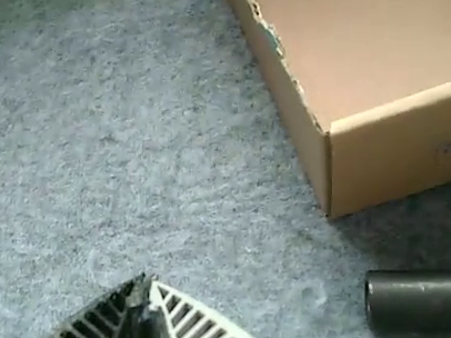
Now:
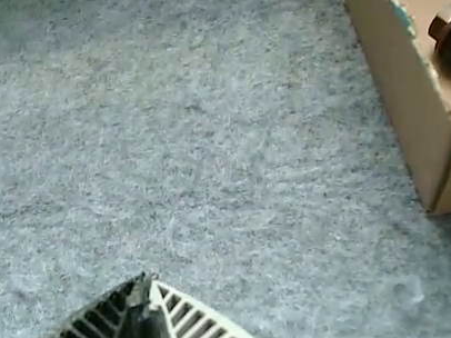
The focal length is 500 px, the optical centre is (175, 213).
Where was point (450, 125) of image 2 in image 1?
[319, 136]
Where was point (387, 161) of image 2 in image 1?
[288, 172]
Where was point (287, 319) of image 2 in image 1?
hidden
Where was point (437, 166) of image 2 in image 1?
[320, 174]
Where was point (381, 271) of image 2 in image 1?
[290, 278]
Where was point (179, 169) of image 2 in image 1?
[97, 200]
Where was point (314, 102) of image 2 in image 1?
[219, 123]
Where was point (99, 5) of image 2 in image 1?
[11, 46]
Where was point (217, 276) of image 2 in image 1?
hidden
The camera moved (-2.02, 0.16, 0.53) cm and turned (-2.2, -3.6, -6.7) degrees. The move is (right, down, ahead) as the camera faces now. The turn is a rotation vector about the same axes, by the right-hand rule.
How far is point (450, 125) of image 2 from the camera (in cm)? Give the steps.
Same point in image 1: (319, 136)
Lens distortion: small
With the camera's turn undone = (319, 136) rotated by (2.2, 3.6, 6.7) degrees = (364, 134)
Disparity in x = 364 - 450 = -86 px
Pixels from centre = 364 - 175 = 189 px
Depth = (focal length · move right - pixels from centre · move ahead) / disparity = (500 · (-2.02) - 189 · 0.53) / (-86) = (-1010 - 100.17) / (-86) = -1110.17 / (-86) = 12.9 cm
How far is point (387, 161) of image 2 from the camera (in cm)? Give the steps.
Same point in image 1: (288, 172)
Lens distortion: small
With the camera's turn undone = (288, 172) rotated by (2.2, 3.6, 6.7) degrees = (327, 167)
Disparity in x = 327 - 387 = -60 px
Pixels from centre = 327 - 175 = 152 px
Depth = (focal length · move right - pixels from centre · move ahead) / disparity = (500 · (-2.02) - 152 · 0.53) / (-60) = (-1010 - 80.56) / (-60) = -1090.56 / (-60) = 18.2 cm
